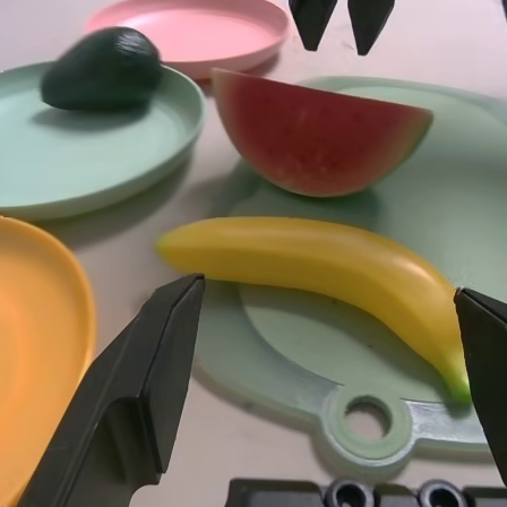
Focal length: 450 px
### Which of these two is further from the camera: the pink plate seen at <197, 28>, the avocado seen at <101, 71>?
pink plate

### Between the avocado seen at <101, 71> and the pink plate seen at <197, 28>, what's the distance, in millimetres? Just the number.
199

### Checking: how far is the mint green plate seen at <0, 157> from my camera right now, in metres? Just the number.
0.310

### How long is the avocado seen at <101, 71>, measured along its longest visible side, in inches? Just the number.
3.3

